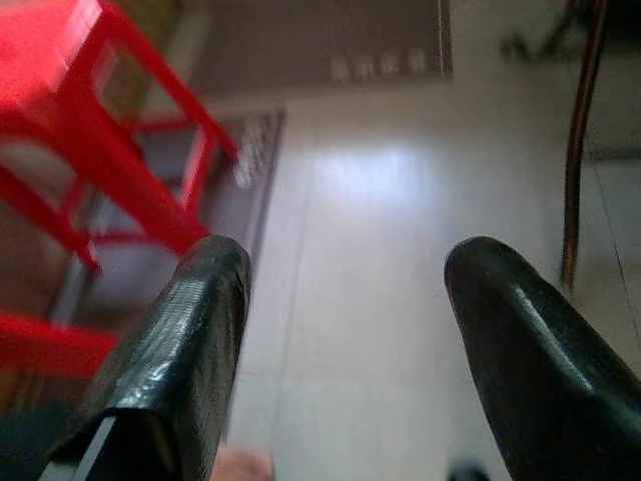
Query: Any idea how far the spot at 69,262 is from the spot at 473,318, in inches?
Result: 40.5 inches
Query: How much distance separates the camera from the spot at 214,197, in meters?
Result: 0.967 meters
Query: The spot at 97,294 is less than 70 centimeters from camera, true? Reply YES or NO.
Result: NO
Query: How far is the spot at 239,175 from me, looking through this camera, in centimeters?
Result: 97.8 centimeters
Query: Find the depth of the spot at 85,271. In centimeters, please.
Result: 92.9 centimeters
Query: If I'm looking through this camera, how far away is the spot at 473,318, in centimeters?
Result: 9.0 centimeters
